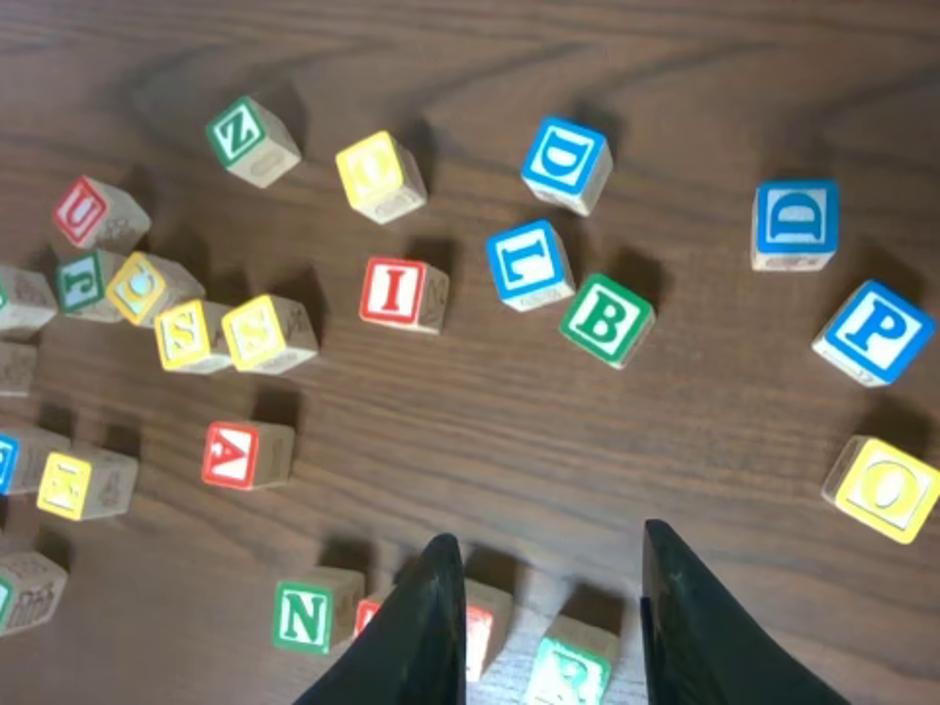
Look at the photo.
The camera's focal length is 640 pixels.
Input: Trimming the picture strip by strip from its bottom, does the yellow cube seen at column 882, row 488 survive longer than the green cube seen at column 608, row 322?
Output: no
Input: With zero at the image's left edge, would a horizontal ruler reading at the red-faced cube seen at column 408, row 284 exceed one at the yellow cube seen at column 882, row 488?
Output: no
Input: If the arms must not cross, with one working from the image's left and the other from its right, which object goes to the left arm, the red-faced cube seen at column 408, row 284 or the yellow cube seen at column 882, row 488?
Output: the red-faced cube
